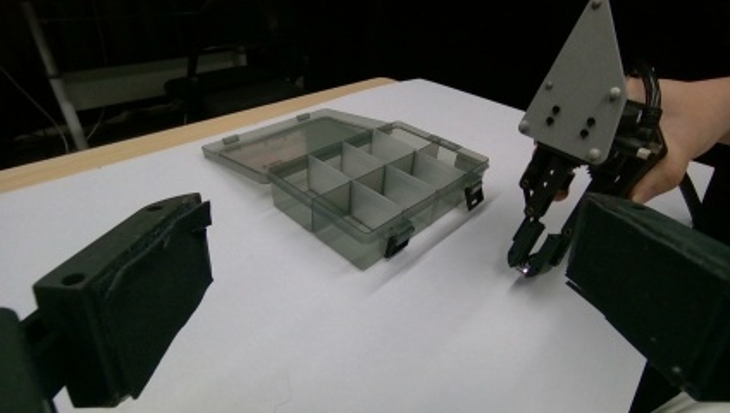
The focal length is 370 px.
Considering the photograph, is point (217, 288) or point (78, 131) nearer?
point (217, 288)

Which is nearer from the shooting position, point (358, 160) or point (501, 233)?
point (501, 233)

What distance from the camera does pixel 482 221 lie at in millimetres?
379

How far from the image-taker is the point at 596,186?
25.7cm

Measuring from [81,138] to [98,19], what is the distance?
62.1 centimetres

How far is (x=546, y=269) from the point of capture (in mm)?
287

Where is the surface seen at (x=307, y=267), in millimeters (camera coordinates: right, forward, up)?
(-46, 306, -51)

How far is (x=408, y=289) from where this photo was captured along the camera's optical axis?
0.293 m

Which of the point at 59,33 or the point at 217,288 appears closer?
the point at 217,288

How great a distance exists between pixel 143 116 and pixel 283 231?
1.934 m

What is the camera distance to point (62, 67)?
163.6cm

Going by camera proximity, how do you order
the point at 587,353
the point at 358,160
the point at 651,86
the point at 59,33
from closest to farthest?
the point at 651,86
the point at 587,353
the point at 358,160
the point at 59,33

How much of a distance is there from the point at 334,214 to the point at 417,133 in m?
0.202

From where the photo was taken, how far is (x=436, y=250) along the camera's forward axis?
33.6 cm

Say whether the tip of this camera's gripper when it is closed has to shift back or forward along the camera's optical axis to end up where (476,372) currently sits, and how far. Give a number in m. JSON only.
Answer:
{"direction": "forward", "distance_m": 0.126}

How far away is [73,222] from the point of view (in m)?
0.329

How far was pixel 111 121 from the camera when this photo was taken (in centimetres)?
180.1

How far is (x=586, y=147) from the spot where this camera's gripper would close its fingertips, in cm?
16.4

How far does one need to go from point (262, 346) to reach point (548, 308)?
0.215 metres

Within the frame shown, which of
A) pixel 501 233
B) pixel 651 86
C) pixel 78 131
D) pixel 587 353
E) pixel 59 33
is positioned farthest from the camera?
pixel 59 33

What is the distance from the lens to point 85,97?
1.386 meters

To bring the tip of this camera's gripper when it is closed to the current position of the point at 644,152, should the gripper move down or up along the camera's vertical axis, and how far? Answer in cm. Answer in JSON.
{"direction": "up", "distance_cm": 3.9}

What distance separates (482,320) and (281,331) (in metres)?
0.145

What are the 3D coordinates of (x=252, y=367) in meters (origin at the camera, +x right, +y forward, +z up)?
(-0.069, 0.230, -0.100)

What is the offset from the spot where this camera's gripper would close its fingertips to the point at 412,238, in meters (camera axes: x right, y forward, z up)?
(0.035, 0.235, -0.024)

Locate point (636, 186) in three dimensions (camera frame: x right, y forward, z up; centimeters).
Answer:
(18.3, 24.8, 1.3)

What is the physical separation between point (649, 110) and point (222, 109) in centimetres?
109.0
